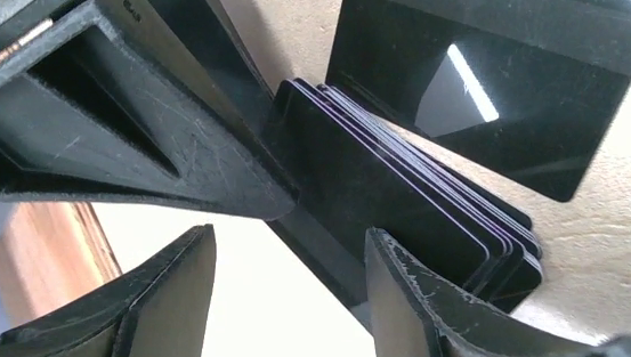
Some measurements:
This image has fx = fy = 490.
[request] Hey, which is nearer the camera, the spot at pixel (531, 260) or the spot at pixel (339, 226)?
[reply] The spot at pixel (531, 260).
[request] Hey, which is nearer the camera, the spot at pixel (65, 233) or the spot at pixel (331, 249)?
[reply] The spot at pixel (331, 249).
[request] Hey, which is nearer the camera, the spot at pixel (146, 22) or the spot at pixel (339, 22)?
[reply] The spot at pixel (146, 22).
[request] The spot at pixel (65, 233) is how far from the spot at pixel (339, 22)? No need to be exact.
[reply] 10 in.
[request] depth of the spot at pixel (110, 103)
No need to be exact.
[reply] 5 in.
